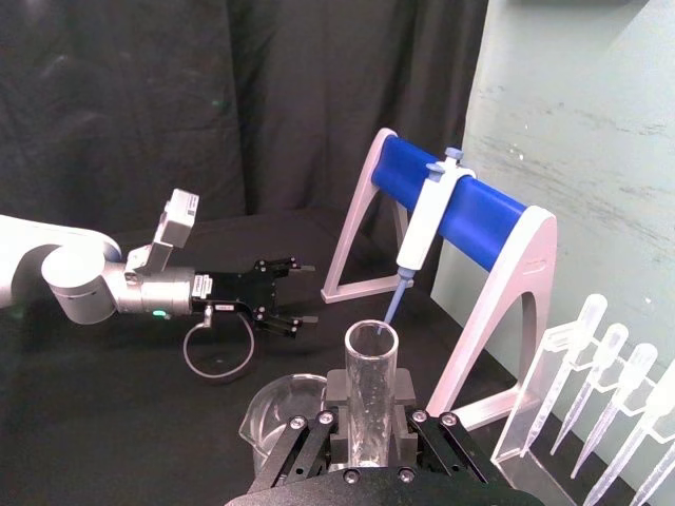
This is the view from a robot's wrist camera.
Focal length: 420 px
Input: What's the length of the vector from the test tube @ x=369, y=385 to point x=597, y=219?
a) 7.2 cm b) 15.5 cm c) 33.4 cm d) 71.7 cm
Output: d)
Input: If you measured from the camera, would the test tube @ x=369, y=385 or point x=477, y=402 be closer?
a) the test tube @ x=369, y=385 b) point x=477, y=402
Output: a)
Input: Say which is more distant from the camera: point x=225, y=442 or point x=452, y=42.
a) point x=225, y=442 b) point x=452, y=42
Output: b)
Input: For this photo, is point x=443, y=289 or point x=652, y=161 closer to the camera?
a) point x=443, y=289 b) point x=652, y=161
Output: b)
